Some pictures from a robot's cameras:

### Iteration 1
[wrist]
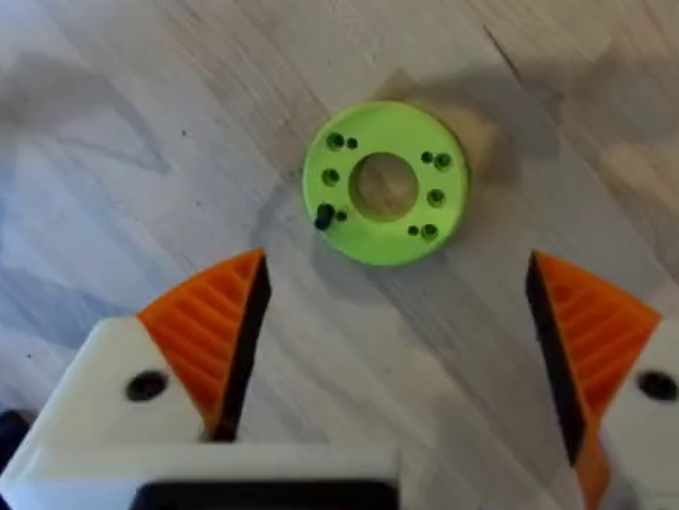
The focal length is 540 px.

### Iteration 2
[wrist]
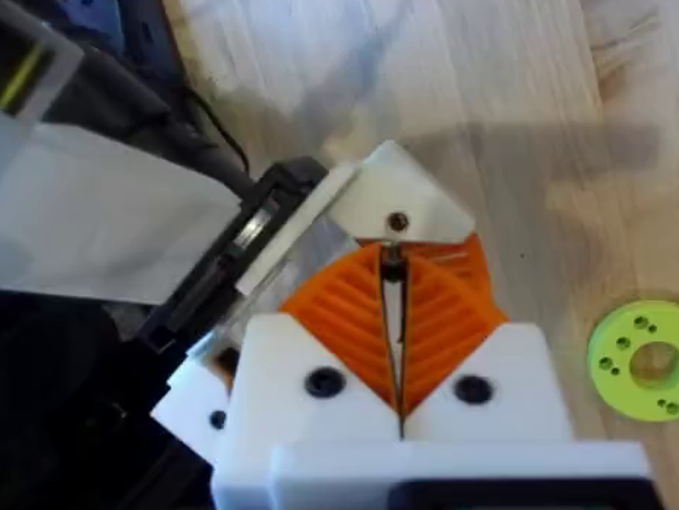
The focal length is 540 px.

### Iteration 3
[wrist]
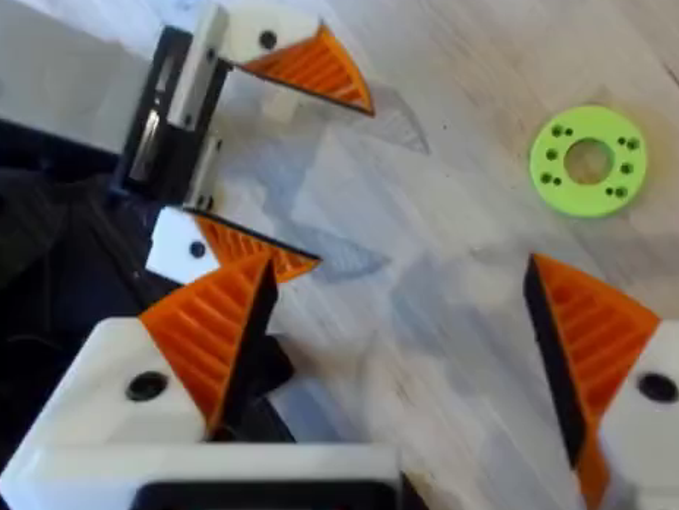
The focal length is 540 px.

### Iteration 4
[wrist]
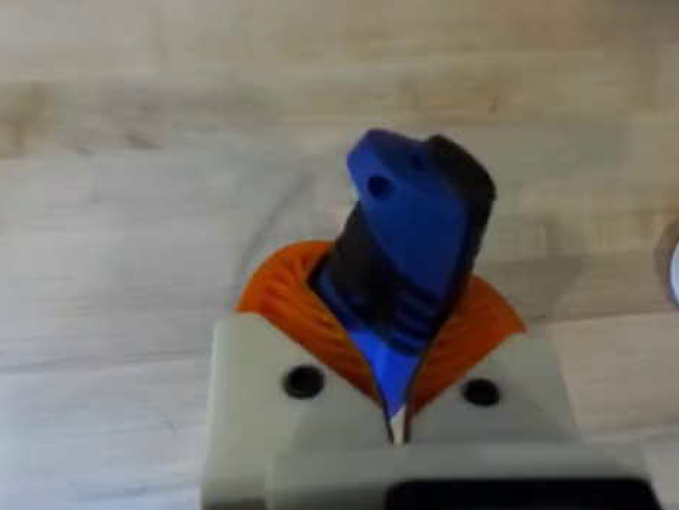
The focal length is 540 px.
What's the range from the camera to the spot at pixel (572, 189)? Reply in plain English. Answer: Depth: 35.7 cm.
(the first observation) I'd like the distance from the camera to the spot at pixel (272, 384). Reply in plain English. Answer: Somewhere near 35.4 cm.
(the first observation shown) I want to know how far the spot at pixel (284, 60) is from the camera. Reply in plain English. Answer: 29.2 cm from the camera.
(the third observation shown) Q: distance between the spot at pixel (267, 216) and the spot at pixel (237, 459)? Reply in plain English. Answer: They're about 39.4 cm apart.
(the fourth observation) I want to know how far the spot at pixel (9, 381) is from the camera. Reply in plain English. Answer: 37.6 cm or so.
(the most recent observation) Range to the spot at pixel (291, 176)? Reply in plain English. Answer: Depth: 35.9 cm.
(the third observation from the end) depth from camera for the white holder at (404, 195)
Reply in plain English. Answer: The camera is 21.6 cm from the white holder at (404, 195).
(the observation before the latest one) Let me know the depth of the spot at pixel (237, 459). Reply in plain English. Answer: Close to 12.3 cm.
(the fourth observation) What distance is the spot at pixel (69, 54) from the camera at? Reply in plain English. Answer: Looks like 35.1 cm.
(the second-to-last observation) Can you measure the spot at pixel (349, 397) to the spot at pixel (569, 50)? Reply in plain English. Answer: Roughly 35.5 cm.
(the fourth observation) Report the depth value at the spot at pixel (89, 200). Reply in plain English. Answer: The camera is 36.2 cm from the spot at pixel (89, 200).
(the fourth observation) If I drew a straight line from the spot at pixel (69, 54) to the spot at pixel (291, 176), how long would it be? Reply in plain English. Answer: Looks like 15.7 cm.
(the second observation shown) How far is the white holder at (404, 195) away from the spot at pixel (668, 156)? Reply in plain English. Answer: Roughly 24.0 cm.
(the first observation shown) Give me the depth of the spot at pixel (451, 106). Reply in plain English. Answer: Approximately 28.0 cm.
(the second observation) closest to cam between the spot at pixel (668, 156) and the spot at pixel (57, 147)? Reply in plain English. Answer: Should be the spot at pixel (57, 147).
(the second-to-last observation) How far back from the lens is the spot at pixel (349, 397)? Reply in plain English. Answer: That's 49.5 cm.
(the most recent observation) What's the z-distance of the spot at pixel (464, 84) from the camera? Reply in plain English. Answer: It's roughly 34.9 cm from the lens.
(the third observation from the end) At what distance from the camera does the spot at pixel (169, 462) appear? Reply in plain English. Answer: It's 35.2 cm away.
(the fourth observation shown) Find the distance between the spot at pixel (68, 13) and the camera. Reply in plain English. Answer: About 34.7 cm from the camera.
